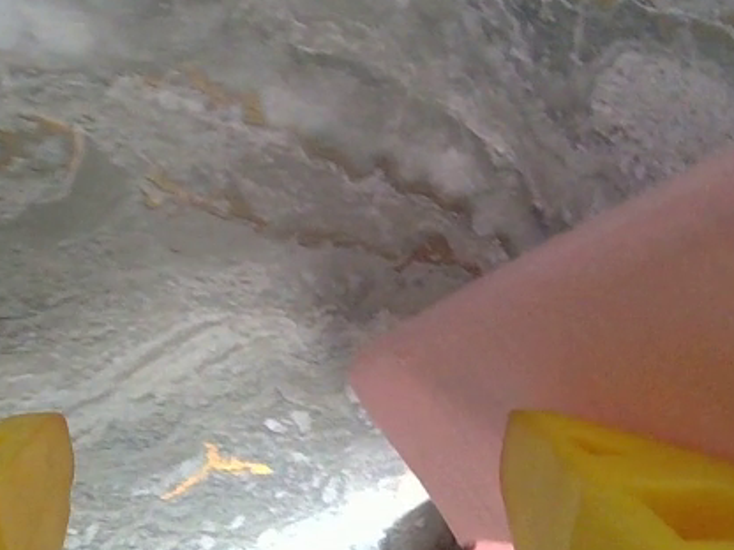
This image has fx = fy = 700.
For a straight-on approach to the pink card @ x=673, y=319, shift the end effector 1.6 inches right and 1.1 inches up.
